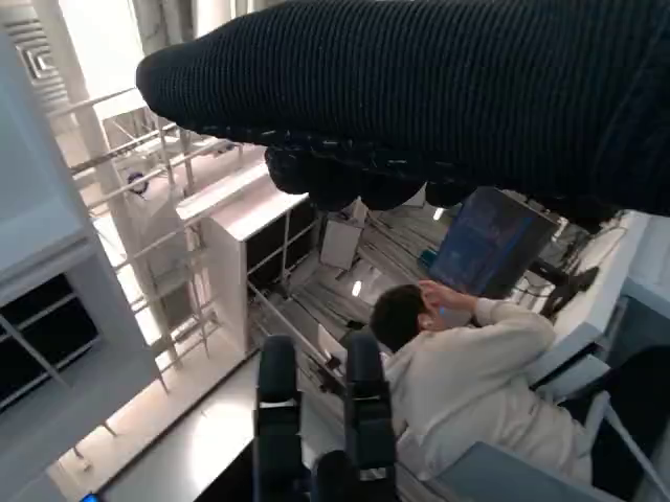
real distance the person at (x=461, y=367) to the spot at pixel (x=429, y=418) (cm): 14
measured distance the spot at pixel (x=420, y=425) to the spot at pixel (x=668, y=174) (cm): 105
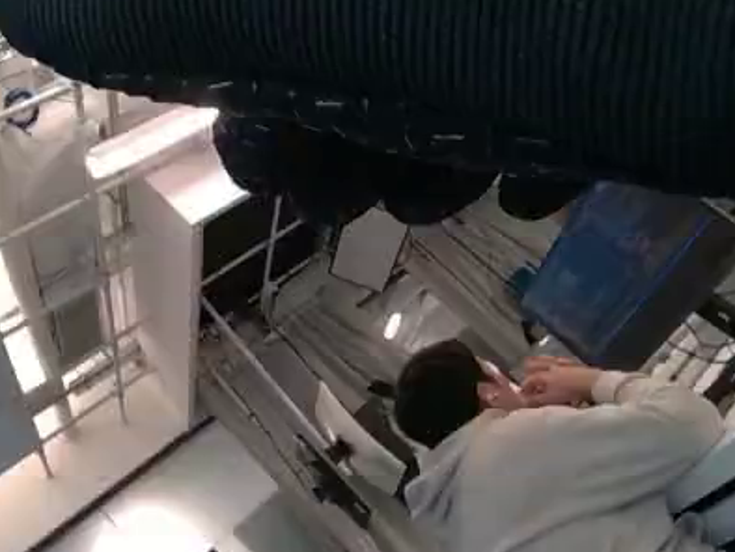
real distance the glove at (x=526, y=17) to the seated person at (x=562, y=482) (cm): 114
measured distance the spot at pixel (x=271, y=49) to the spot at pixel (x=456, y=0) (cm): 2
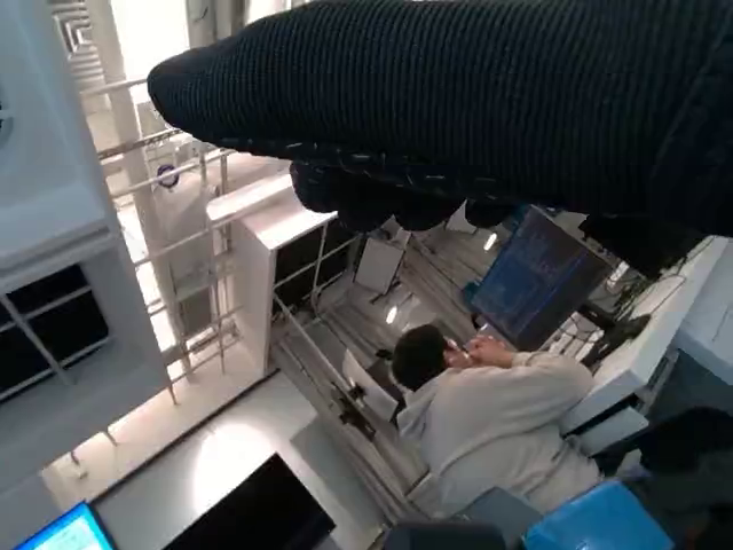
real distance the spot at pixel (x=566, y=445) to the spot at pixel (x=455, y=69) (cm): 121
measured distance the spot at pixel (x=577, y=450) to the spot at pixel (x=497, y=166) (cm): 121
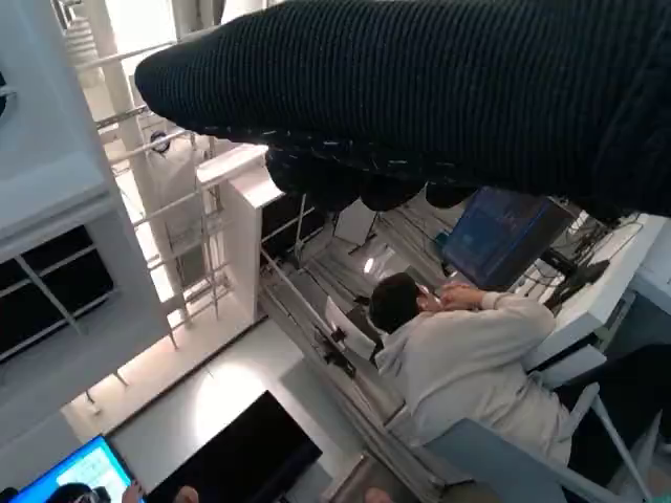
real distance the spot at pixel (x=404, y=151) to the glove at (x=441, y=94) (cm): 1
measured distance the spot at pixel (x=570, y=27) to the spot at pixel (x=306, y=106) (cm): 4
